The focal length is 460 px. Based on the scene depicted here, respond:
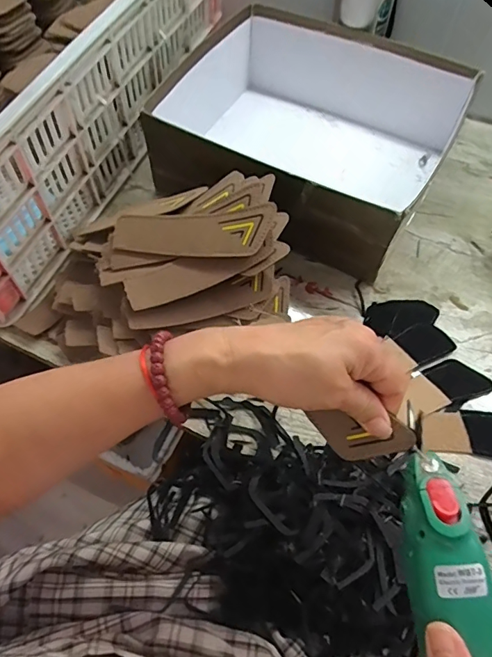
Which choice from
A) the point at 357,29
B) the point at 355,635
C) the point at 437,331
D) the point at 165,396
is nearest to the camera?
the point at 165,396

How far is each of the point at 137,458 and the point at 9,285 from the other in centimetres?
56.6

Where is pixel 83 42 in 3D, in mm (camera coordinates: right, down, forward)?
(-164, -286, 471)

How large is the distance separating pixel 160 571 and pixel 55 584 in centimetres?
8.8

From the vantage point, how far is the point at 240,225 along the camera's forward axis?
1.391 feet

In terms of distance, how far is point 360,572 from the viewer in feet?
1.238

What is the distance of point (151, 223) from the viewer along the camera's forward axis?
436 mm

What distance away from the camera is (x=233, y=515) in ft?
1.336

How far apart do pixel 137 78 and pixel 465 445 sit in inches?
22.75

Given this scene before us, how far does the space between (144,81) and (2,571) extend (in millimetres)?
587

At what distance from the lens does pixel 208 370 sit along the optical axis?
0.265 m

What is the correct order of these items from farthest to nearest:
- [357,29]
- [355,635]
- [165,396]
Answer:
1. [357,29]
2. [355,635]
3. [165,396]

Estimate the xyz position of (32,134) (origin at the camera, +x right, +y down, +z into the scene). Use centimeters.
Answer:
(-20.7, -18.7, 44.9)

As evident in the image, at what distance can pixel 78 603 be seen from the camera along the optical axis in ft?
1.222

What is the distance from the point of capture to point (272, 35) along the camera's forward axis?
67.2 cm

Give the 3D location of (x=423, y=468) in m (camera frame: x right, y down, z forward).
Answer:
(0.103, 0.081, 0.268)

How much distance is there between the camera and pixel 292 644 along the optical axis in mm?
375

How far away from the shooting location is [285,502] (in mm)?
413

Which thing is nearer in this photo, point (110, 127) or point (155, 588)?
point (155, 588)

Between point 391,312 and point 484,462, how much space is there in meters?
0.179

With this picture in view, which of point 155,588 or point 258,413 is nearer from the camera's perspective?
point 155,588

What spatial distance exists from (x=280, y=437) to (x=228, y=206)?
0.227 metres
